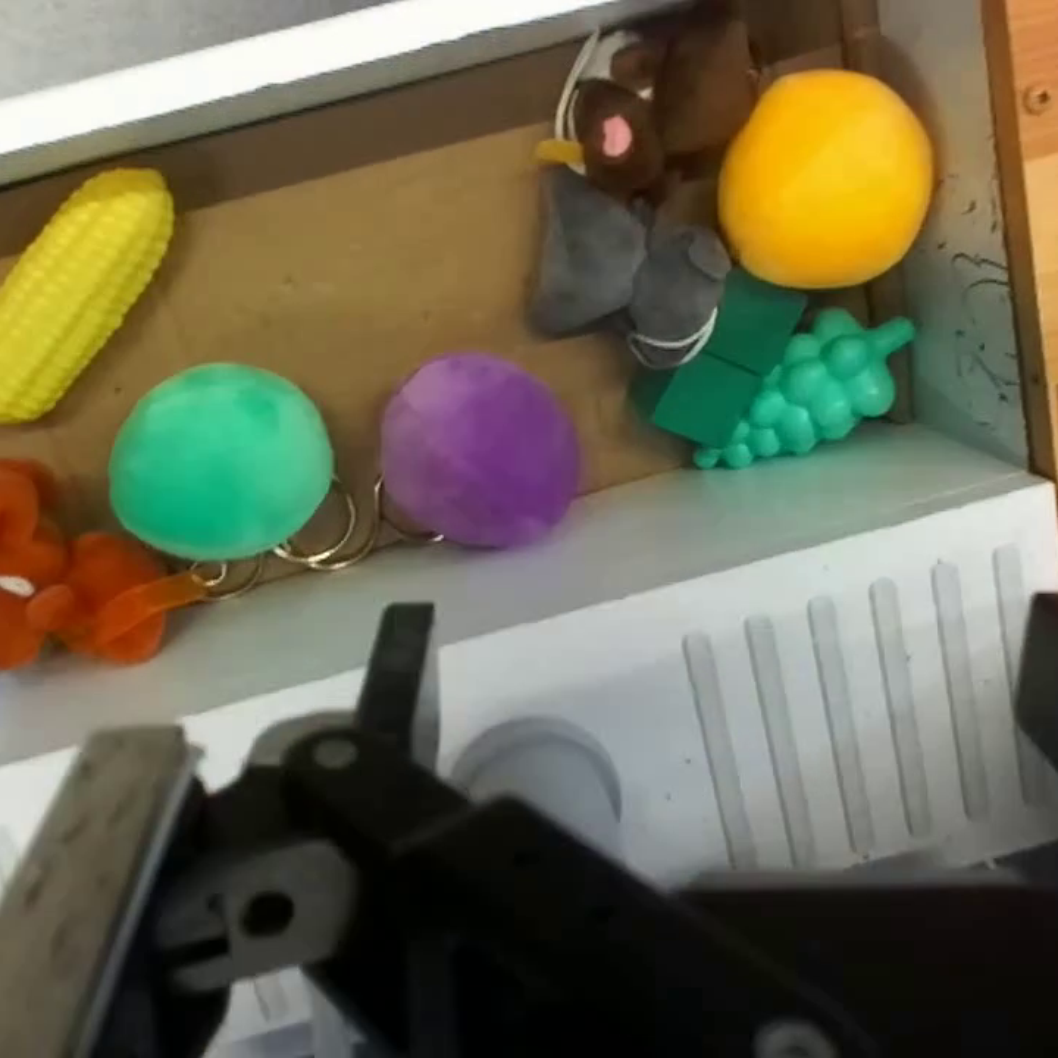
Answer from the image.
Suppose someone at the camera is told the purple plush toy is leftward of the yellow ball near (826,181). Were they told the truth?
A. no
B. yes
B.

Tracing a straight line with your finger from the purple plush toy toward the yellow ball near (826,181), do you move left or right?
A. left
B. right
B.

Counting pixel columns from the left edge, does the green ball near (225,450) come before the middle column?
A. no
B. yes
B.

